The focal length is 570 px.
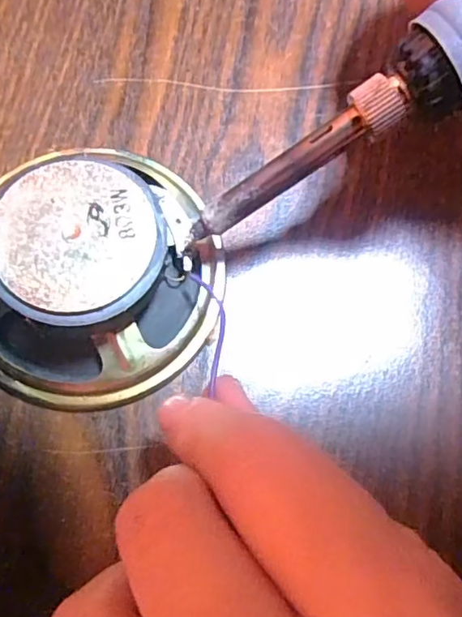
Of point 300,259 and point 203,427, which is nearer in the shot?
point 203,427

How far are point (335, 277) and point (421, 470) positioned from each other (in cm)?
5.6

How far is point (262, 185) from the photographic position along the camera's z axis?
5.38 inches

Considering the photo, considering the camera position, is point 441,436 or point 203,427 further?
point 441,436

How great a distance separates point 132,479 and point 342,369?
6.3cm

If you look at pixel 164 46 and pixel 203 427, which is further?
pixel 164 46

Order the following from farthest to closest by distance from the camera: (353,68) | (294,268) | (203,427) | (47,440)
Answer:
(353,68) > (294,268) > (47,440) > (203,427)

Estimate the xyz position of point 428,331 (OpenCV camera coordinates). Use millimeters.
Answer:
(54, 6, 160)

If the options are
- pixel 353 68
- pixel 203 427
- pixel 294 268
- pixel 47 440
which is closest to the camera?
pixel 203 427

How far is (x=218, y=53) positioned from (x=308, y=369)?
0.10 meters

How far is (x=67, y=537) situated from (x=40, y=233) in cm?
7.3

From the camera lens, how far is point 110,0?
0.615ft

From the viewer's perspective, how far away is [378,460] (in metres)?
0.15

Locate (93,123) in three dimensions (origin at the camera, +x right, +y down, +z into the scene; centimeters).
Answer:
(-4.2, -5.6, 17.2)

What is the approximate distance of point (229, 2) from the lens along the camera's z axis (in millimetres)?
192

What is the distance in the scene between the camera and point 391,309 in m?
0.16

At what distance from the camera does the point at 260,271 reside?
0.16m

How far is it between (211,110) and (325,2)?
0.06 meters

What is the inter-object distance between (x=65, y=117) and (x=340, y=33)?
0.307ft

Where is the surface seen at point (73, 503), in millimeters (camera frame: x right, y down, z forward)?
(-38, 48, 135)

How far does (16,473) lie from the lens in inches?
5.38

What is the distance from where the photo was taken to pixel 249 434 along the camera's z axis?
4.03 inches

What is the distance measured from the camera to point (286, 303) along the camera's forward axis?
0.16m
